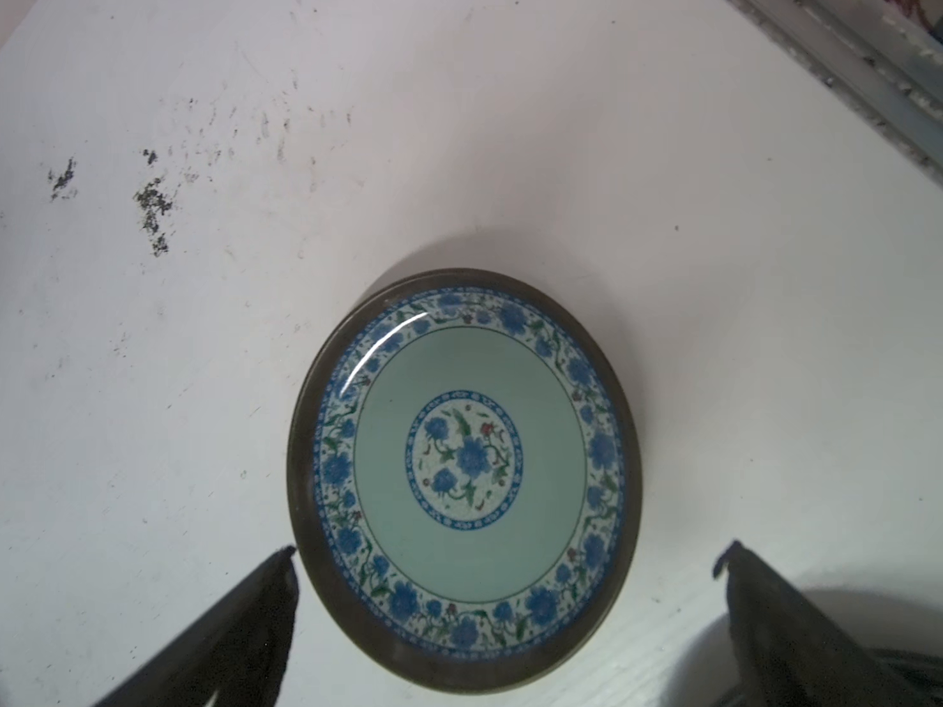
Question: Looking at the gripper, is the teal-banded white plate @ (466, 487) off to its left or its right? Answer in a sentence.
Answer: Horizontally, the teal-banded white plate @ (466, 487) is offset from the gripper to the left.

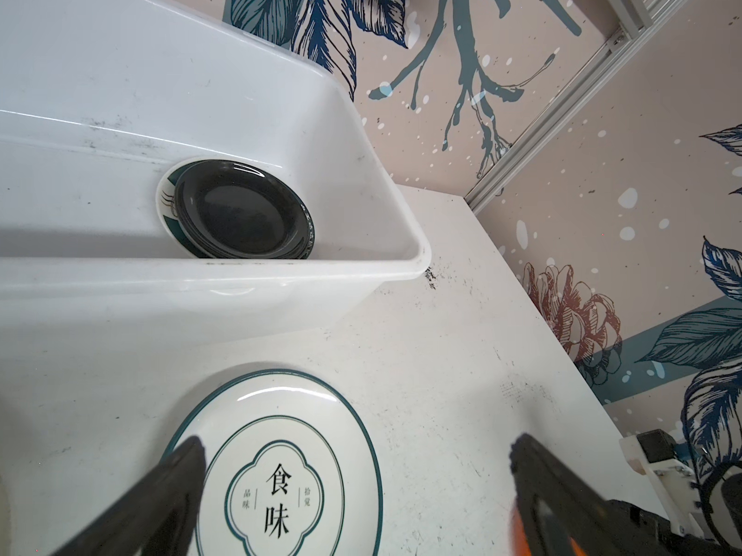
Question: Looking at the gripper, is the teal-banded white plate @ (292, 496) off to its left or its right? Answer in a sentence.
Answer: Horizontally, the teal-banded white plate @ (292, 496) is offset from the gripper to the left.

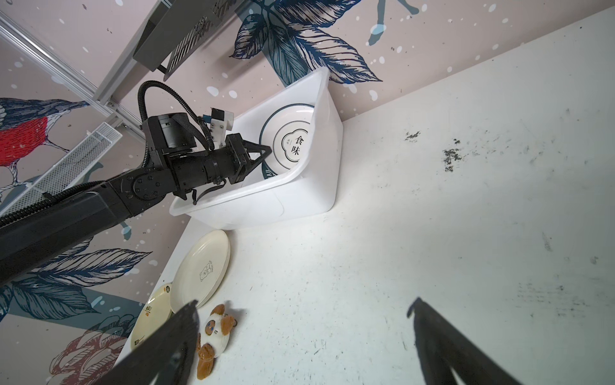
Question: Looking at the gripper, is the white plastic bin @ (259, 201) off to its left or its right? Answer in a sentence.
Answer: Horizontally, the white plastic bin @ (259, 201) is offset from the gripper to the left.

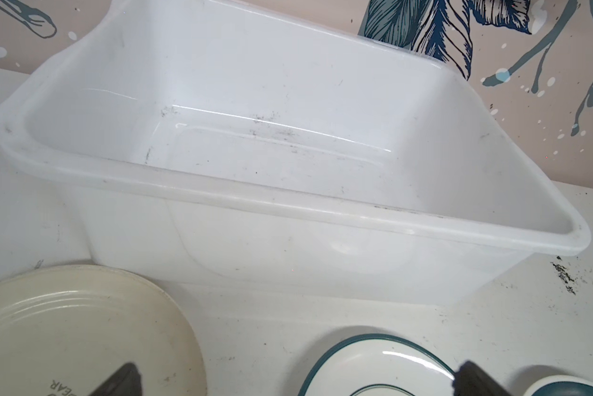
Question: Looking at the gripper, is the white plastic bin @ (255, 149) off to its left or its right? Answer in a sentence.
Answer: Horizontally, the white plastic bin @ (255, 149) is offset from the gripper to the left.

